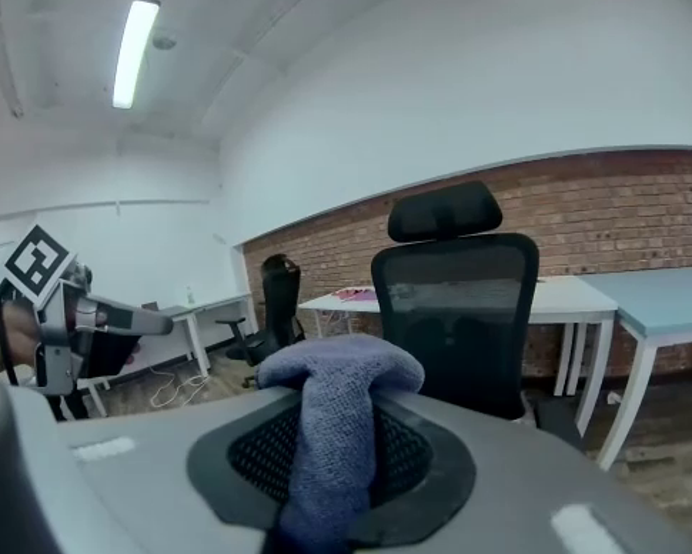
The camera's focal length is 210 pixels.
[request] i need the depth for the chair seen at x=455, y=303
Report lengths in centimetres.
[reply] 60.0 cm
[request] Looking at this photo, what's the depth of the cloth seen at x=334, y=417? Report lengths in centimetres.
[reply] 7.9 cm
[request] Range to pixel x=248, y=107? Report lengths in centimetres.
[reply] 207.1 cm
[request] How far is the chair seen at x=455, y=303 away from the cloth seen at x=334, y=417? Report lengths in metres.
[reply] 0.618 m
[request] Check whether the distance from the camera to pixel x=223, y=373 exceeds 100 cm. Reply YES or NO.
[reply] YES
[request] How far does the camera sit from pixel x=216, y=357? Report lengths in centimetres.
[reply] 236.8 cm
